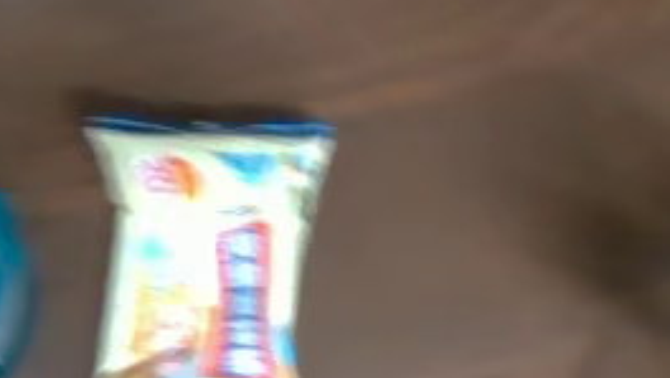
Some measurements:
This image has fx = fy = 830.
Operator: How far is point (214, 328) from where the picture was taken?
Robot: about 43 cm
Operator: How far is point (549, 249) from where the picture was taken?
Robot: about 54 cm
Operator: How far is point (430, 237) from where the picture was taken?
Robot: about 52 cm
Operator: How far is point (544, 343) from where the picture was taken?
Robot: about 51 cm
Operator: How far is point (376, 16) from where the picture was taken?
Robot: about 57 cm
